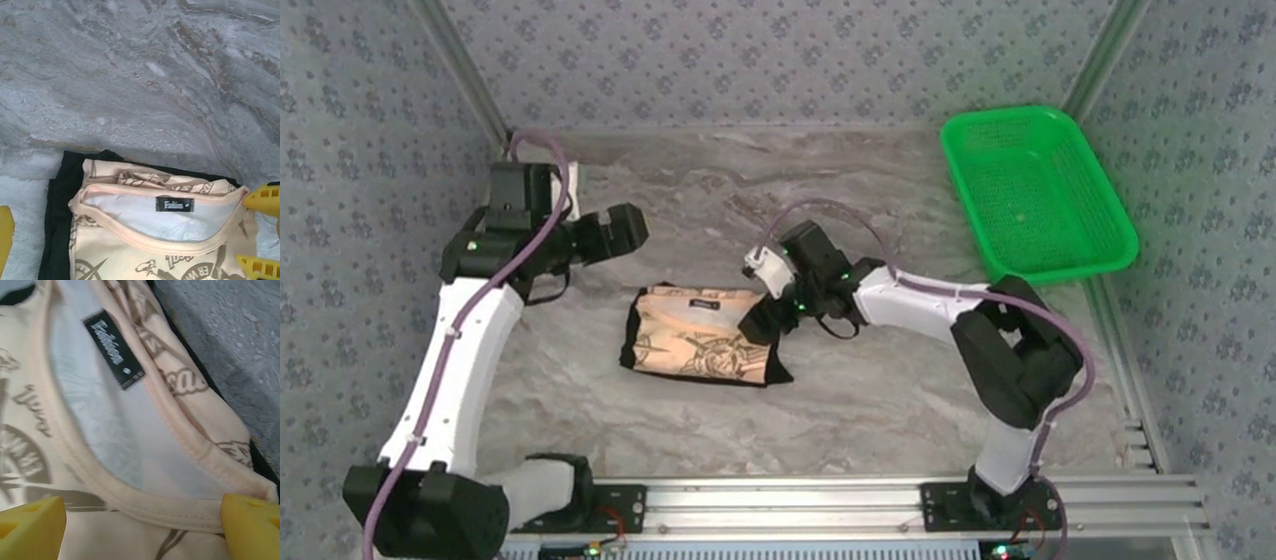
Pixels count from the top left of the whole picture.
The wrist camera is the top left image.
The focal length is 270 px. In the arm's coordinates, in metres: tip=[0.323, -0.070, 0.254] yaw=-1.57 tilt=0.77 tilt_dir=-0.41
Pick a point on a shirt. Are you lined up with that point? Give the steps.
Shirt: at (158, 241)
Spot straight below the gripper: (77, 199)
Offset right in the image ≈ 0.086 m
Offset up in the image ≈ -0.044 m
Image right, in the arm's axes = (cos(yaw), sin(yaw)) = (cos(-1.57), sin(-1.57)) = (0.001, -1.000)
Image up, in the arm's axes = (-sin(yaw), cos(yaw)) = (1.000, 0.001)
Move = offset right * image right + offset up * image up = 0.086 * (0.001, -1.000) + (-0.044) * (1.000, 0.001) = (-0.044, -0.086) m
Target = tip + move = (0.323, -0.070) + (-0.044, -0.086) = (0.279, -0.156) m
Length of the move = sqrt((-0.044)^2 + (-0.086)^2) = 0.097 m
Lined up (within 0.02 m)? 0.097 >= 0.02, so no
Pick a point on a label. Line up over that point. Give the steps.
Label: at (175, 204)
Spot straight below the gripper: (77, 199)
Offset right in the image ≈ 0.107 m
Offset up in the image ≈ -0.007 m
Image right, in the arm's axes = (cos(yaw), sin(yaw)) = (cos(-1.57), sin(-1.57)) = (0.001, -1.000)
Image up, in the arm's axes = (-sin(yaw), cos(yaw)) = (1.000, 0.001)
Move = offset right * image right + offset up * image up = 0.107 * (0.001, -1.000) + (-0.007) * (1.000, 0.001) = (-0.007, -0.107) m
Target = tip + move = (0.323, -0.070) + (-0.007, -0.107) = (0.316, -0.177) m
Length of the move = sqrt((-0.007)^2 + (-0.107)^2) = 0.107 m
Lined up already (within 0.02 m)? 0.107 >= 0.02, so no
